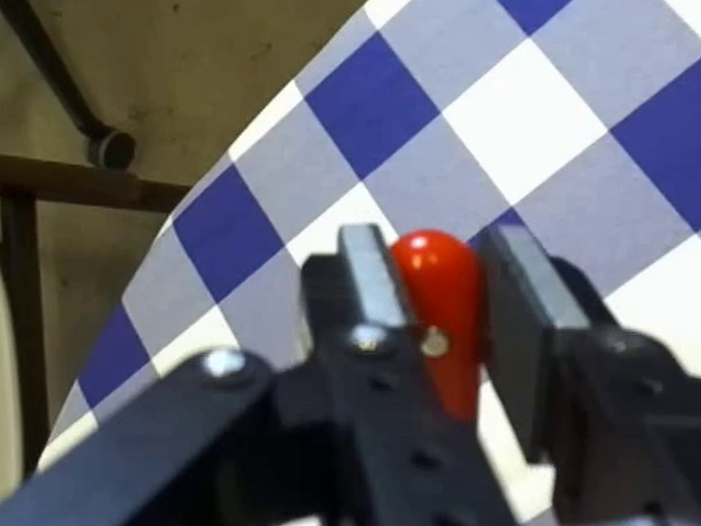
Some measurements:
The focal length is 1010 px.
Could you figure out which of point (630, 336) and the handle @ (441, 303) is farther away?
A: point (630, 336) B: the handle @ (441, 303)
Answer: B
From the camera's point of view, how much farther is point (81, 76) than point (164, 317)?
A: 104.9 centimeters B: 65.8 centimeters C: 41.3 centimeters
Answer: A
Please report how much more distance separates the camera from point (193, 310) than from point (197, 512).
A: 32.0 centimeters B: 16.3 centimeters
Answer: A
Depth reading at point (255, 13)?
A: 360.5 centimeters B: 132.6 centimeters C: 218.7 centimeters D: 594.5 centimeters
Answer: B
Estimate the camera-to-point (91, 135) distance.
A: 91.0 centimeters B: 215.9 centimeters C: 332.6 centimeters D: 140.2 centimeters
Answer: D
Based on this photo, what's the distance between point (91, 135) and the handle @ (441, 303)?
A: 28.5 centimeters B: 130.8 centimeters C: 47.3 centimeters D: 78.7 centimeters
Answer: B
